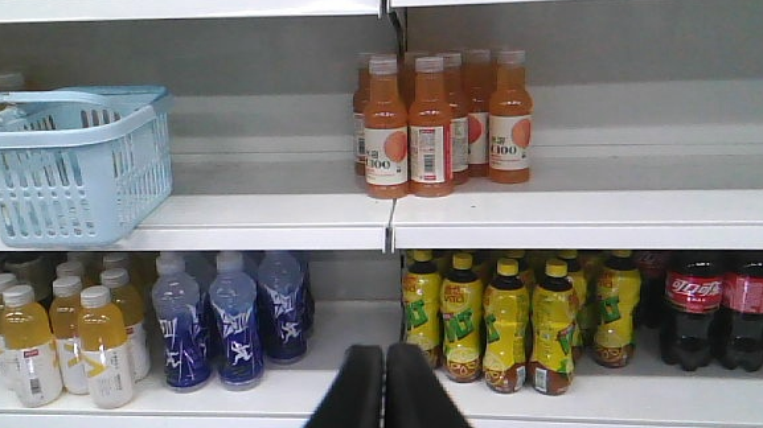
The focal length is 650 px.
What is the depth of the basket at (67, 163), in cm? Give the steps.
Real size: about 19.0 cm
Edges: (66, 89), (70, 246)
Size in the image = sqrt((70 - 66)^2 + (246 - 89)^2) = 157 px
Distance from the camera = focal length * real size / size in the image = 650 * 19.0 / 157 = 78.7 cm
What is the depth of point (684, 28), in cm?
106.5
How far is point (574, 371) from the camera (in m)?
1.04
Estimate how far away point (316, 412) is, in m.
0.09
